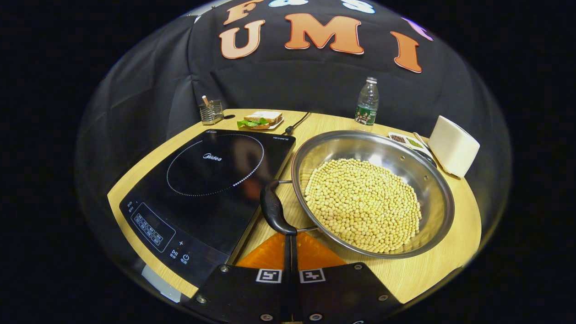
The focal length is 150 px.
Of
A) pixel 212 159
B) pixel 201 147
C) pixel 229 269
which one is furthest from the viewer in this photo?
pixel 201 147

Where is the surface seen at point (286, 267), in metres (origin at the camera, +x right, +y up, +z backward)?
(-0.001, -0.080, -0.075)

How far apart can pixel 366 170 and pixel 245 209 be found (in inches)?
9.77

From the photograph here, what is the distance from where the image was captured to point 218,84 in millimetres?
744

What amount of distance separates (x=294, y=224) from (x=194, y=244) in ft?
0.466

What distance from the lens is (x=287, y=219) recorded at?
0.680 feet

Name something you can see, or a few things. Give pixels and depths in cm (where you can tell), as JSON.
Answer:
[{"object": "dark cable", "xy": [289, 130]}, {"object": "plastic bottle", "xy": [366, 102], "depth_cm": 34.6}, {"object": "wire holder", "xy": [211, 111]}, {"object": "induction cooktop", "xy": [211, 181], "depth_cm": 20.6}, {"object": "white box-shaped appliance", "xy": [453, 145]}, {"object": "pot", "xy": [436, 195]}]

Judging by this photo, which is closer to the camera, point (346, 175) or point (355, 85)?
point (346, 175)

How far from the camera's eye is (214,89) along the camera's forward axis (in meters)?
0.772

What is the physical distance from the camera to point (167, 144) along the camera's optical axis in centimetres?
43.8

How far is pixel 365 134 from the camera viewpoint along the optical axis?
0.997 feet

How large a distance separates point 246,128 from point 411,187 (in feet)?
1.659

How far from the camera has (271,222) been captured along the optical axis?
13.1cm

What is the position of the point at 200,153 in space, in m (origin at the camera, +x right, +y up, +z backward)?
(-0.188, 0.023, -0.278)

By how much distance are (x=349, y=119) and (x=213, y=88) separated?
2.794ft

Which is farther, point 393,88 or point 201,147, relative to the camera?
point 393,88

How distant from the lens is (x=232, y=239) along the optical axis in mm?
130

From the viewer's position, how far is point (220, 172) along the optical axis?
0.226 meters
